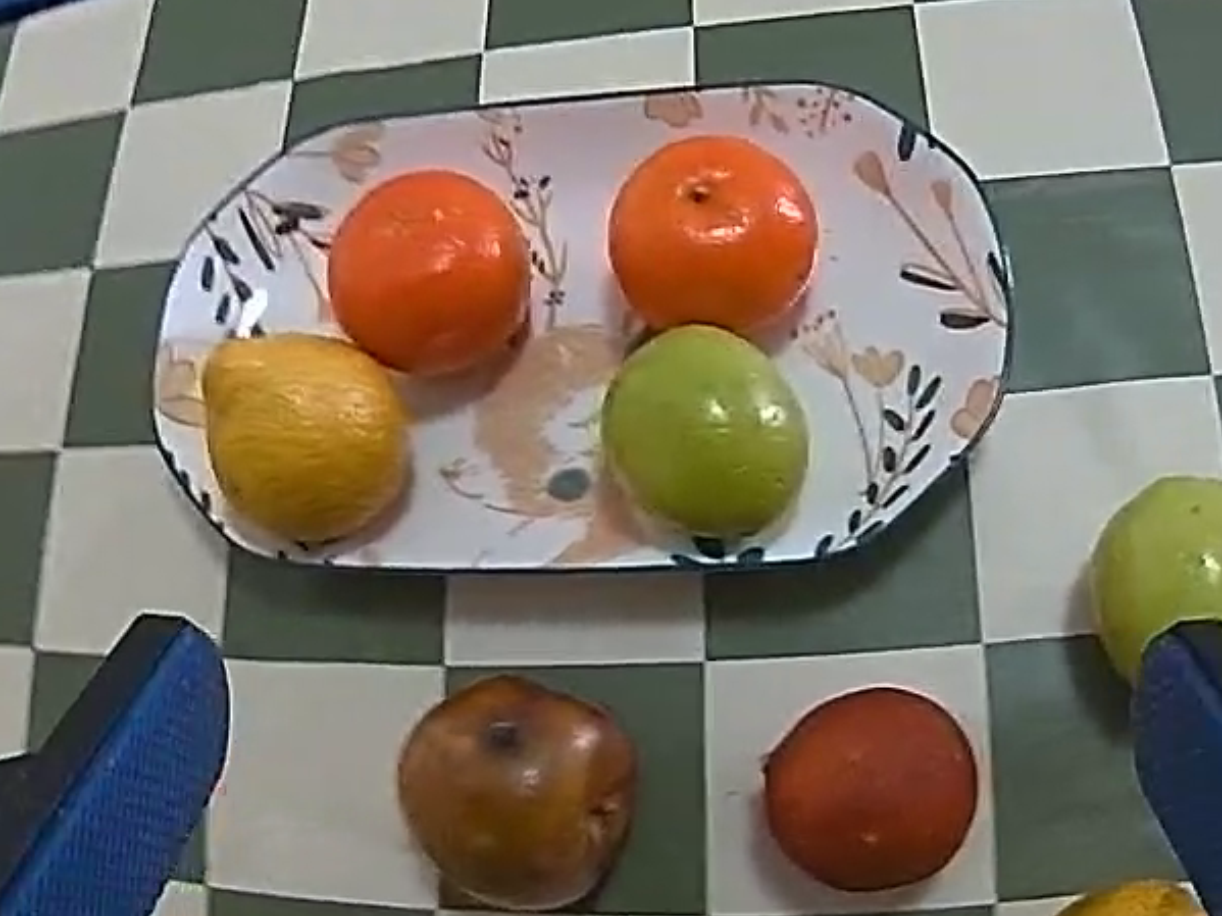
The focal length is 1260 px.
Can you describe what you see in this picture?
A floral-patterned plate holding four round fruits sits on a checkered surface, with more fruits around it and two gripper fingers at the edges.
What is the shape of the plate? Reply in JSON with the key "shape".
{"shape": "elongated with rounded ends"}
Looking at the picture, what's the actual width of the lemon at <302, 439> in cm?
around 6.1 centimeters
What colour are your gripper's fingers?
Blue and black
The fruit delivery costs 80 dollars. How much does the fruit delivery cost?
80 dollars
